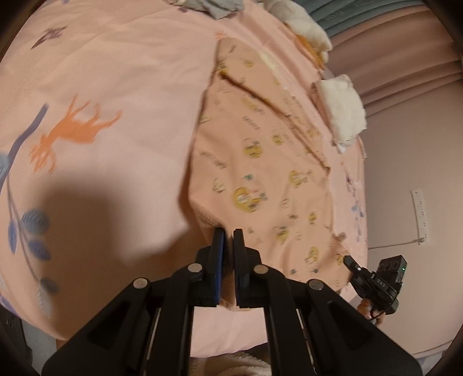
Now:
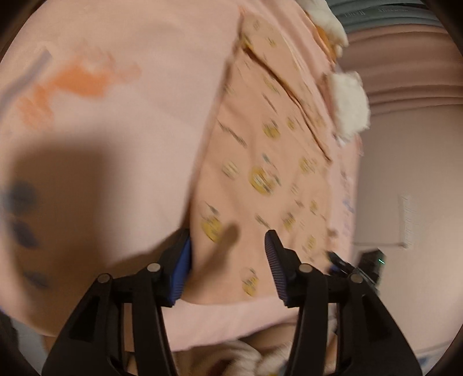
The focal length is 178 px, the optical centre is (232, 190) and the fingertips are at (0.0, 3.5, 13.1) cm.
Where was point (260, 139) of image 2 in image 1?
[242, 160]
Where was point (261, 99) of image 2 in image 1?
[241, 121]
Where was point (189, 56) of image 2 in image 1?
[168, 94]
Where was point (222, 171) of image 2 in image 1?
[204, 196]
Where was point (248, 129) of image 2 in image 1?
[228, 153]
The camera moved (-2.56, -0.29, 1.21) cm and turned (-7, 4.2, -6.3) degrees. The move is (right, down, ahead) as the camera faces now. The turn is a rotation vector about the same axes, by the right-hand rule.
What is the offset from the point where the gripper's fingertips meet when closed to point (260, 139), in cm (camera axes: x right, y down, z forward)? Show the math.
Match in image 1: (242, 160)
Lens distortion: small
Corrected for the turn = (242, 160) rotated by (7, -4.2, 6.3) degrees = (234, 138)
Shift in x = 234 - 260 = -26 px
Pixels from centre = 234 - 232 = 2 px
Depth = (focal length * move right - pixels from centre * move ahead) / shift = (178 * (-2.56) - 2 * 1.21) / (-26) = (-455.68 - 2.42) / (-26) = -458.1 / (-26) = 17.6 cm
Right of the camera ~ 3.0 cm
Down from the camera ~ -5.2 cm
From the fingertips = (right, down, depth) - fingertips = (3.0, -5.2, 17.6) - (0.0, 3.5, 13.1) = (3.0, -8.7, 4.5) cm
Between the fingers? no
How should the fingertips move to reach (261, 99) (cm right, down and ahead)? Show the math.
Match in image 1: (241, 121)
Lens distortion: too large to triangulate
Depth ~ 18.4 cm
Right of the camera ~ 3.4 cm
Down from the camera ~ -10.4 cm
From the fingertips = (right, down, depth) - fingertips = (3.4, -10.4, 18.4) - (0.0, 3.5, 13.1) = (3.4, -13.9, 5.3) cm
Between the fingers? no
